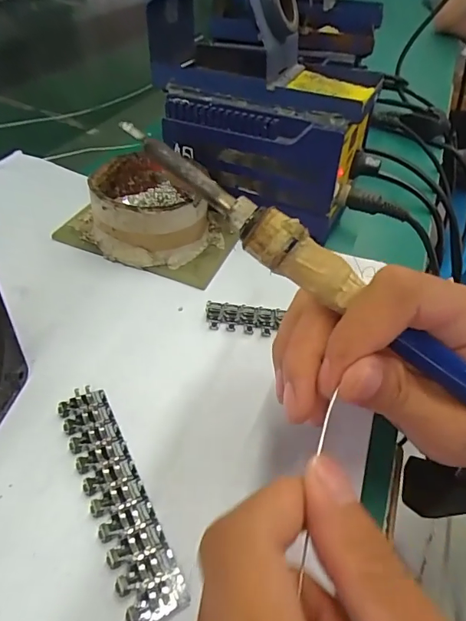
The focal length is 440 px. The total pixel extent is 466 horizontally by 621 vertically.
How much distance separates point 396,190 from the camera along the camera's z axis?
0.411 m

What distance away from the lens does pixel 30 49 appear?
2.304 feet

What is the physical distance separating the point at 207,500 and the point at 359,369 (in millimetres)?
96

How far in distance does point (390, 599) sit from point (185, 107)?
12.34 inches

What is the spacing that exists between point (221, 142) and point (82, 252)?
0.129 m

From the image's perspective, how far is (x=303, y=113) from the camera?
0.979 ft

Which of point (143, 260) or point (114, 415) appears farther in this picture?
point (143, 260)

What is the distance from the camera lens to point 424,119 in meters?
0.501

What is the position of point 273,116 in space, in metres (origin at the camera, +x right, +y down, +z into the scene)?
(0.028, -0.134, 0.303)

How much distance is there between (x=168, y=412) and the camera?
0.231m

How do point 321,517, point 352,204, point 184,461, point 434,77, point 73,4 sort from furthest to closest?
point 434,77 → point 73,4 → point 352,204 → point 184,461 → point 321,517

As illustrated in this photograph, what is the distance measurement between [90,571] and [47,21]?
35.14 inches

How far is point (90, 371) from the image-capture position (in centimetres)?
24.5

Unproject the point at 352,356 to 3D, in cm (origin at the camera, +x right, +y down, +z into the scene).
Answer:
(4.4, 1.7, 15.9)

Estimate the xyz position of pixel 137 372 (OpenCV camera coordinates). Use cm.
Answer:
(-5.4, 3.5, 24.8)

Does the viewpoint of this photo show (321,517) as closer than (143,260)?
Yes

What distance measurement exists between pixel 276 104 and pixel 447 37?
3.003ft

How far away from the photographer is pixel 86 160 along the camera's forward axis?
1.280ft

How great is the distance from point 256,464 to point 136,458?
2.28 inches

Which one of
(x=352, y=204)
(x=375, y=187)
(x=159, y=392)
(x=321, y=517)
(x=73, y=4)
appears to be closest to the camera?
(x=321, y=517)

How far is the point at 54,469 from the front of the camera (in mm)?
204

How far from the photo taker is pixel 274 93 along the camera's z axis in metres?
0.299
